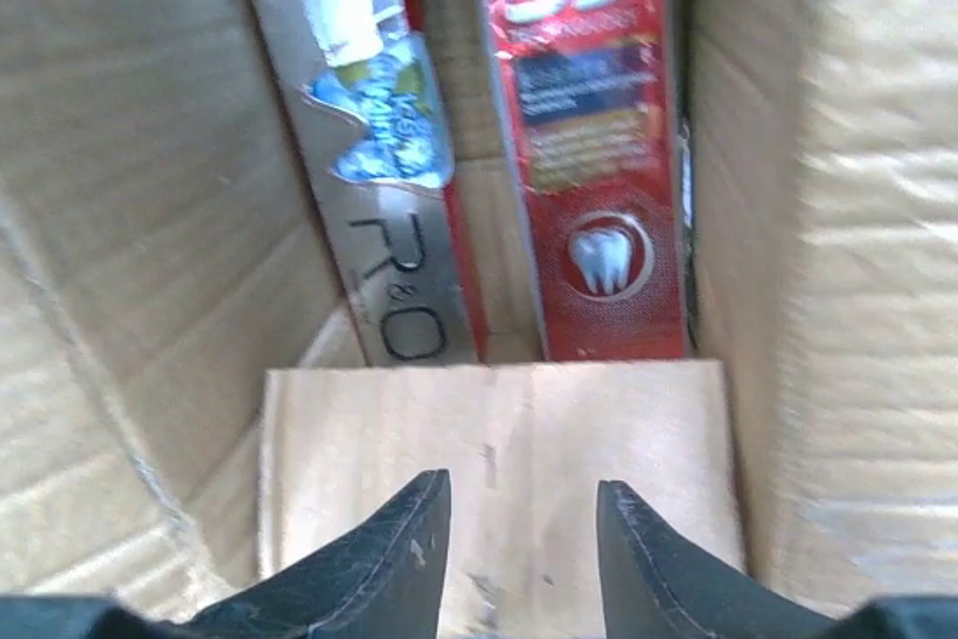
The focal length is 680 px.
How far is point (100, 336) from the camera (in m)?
0.154
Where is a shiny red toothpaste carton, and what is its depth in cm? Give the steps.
Location: (586, 79)
Opposite edges: (517, 181), (677, 175)
Apparent size = √((677 - 517)² + (181 - 175)²) = 160 px
Physical size ≈ 5.4 cm
Depth = focal length · physical size / apparent size = 680 · 5.4 / 160 = 23.0 cm
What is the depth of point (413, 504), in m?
0.124
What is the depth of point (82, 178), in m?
0.149
